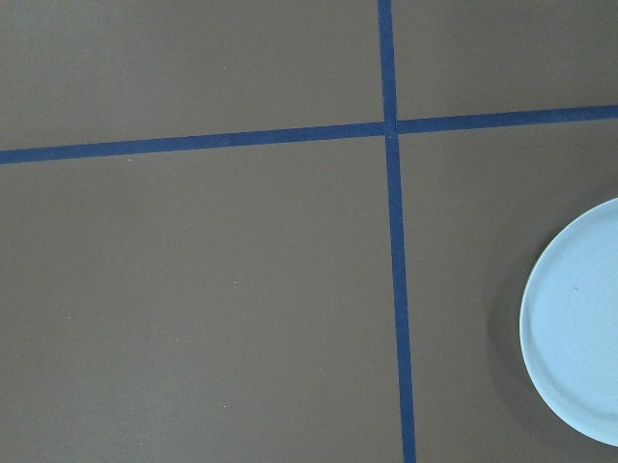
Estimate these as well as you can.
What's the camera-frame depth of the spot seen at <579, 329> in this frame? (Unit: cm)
~33.9cm
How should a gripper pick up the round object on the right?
Grip it gently by its rim and keep it level as you lift.
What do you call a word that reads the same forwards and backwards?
A palindrome
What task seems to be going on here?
Unclear; possibly handling a round dish
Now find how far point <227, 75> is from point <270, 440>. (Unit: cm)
~29.0cm
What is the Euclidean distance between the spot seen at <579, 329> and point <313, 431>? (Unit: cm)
~21.8cm
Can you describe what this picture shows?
A pale, round, plate-like object, cut off by the right edge of the view, rests on a grey-brown surface crossed by dark blue lines.
